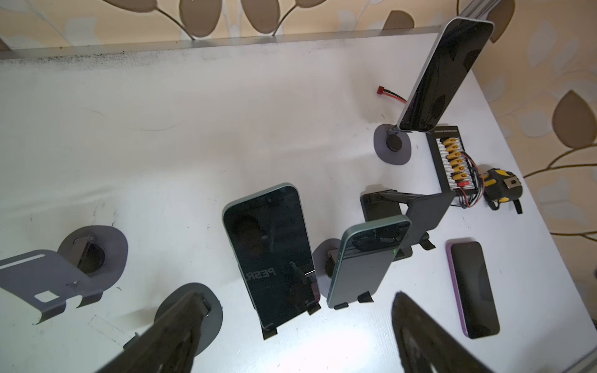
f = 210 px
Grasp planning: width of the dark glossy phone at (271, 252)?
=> 7.1 cm
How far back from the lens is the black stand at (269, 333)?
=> 22.8 cm
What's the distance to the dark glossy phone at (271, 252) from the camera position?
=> 20.2 cm
